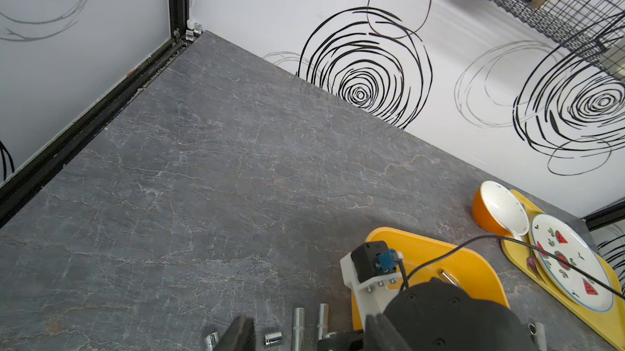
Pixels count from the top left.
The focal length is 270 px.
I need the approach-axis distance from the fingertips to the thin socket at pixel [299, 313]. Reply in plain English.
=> Estimated 6.6 inches.
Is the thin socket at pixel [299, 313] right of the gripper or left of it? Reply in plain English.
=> Pretty sure it's left.
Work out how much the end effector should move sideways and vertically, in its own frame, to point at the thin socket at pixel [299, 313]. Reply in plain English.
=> You'd move 0.5 inches left and 8.4 inches down.
